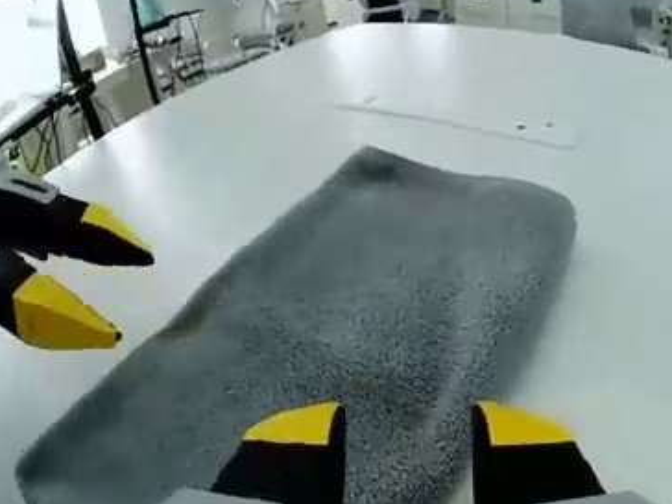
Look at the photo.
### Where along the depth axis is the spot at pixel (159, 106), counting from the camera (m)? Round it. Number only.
0.7

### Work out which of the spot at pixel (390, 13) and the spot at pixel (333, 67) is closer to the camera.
spot at pixel (333, 67)

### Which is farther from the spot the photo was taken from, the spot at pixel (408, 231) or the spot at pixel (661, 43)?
spot at pixel (661, 43)

